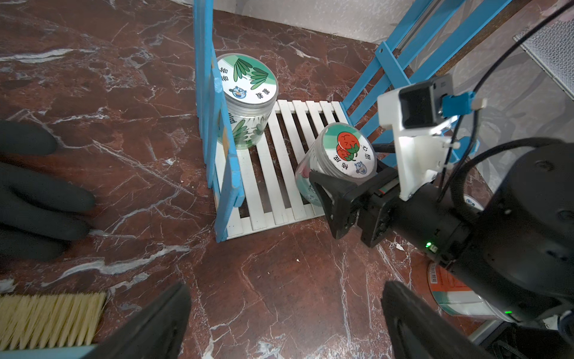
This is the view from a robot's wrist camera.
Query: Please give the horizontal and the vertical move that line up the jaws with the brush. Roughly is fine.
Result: Move 8 in left and 4 in down to align with the brush.
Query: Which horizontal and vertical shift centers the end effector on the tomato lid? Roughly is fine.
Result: It needs 3 in right and 0 in up.
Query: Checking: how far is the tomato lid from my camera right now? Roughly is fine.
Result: It's 10 in away.
